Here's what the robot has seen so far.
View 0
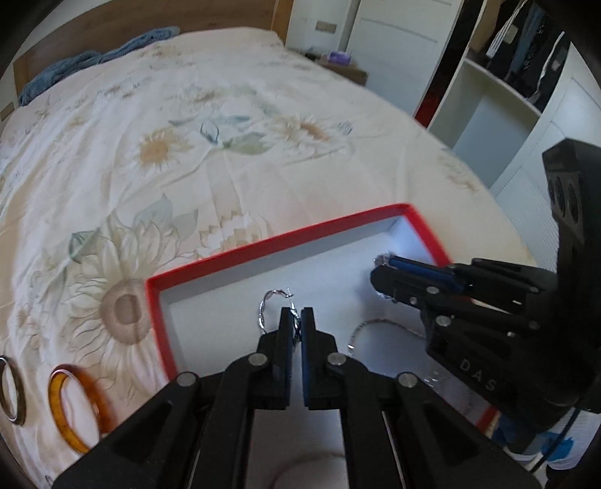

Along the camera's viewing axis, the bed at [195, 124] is 262 millimetres out.
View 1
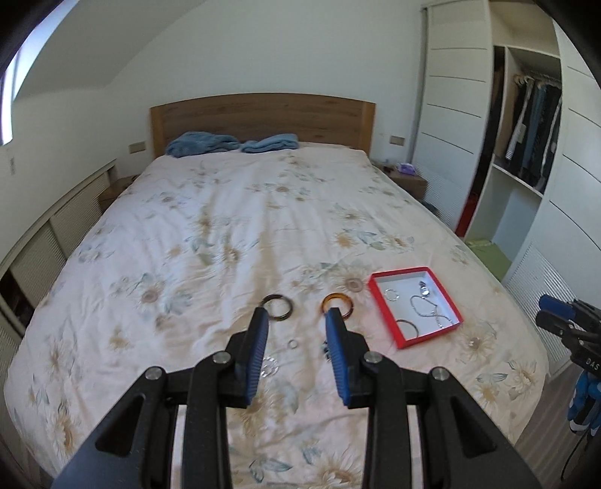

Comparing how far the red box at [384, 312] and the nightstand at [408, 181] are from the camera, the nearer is the red box.
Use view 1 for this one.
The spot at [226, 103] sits 1449 millimetres from the camera.
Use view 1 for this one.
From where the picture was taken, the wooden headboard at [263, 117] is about 1568 millimetres away.
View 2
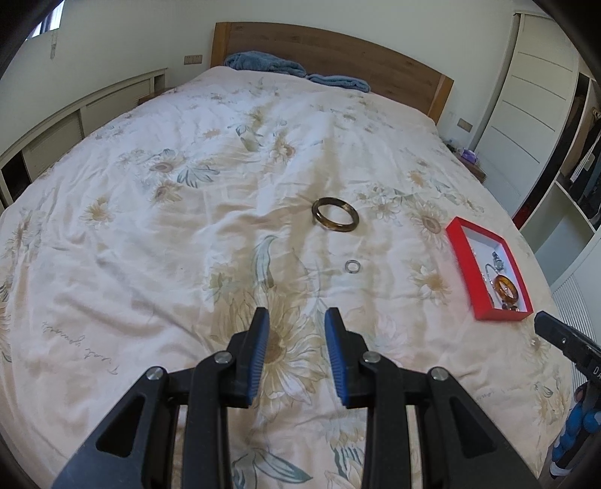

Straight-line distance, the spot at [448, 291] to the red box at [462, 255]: 89 millimetres.
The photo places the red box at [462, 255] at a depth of 342 millimetres.
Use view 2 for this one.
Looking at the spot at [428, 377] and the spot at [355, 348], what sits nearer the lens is the spot at [428, 377].
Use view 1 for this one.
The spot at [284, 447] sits 283 millimetres from the camera.
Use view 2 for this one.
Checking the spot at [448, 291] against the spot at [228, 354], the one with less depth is the spot at [228, 354].
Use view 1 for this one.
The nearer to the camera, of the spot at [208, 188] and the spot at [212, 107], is the spot at [208, 188].
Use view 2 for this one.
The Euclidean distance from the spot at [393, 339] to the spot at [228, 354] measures 225 millimetres.
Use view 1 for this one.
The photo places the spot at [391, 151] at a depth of 1986 millimetres.
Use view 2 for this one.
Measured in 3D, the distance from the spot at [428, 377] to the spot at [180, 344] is 192 millimetres.
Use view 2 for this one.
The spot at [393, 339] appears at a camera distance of 243 millimetres.
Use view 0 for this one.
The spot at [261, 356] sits 80 millimetres from the camera.
